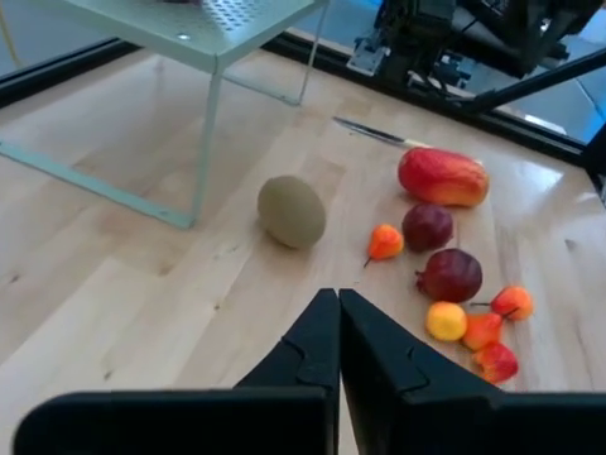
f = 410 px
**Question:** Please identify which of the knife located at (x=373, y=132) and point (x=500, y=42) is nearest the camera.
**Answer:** The knife located at (x=373, y=132)

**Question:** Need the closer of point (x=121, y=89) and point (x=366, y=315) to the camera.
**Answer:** Point (x=366, y=315)

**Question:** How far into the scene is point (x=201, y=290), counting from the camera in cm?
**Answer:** 30.7 cm

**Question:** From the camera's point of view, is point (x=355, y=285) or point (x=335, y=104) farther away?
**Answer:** Point (x=335, y=104)

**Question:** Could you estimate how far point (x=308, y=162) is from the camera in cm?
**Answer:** 48.0 cm

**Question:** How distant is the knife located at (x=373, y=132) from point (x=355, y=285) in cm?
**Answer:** 29.9 cm

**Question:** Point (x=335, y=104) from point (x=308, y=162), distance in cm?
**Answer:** 18.6 cm

